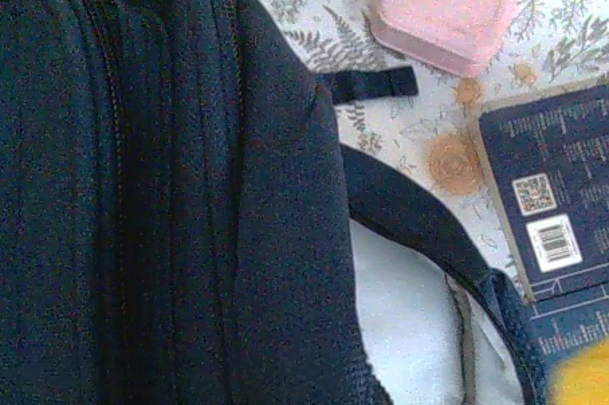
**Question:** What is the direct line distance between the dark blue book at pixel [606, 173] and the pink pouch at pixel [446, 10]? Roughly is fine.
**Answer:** approx. 16cm

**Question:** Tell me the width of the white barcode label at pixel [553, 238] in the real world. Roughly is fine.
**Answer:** approx. 3cm

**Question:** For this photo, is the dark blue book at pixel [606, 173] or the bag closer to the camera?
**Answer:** the bag

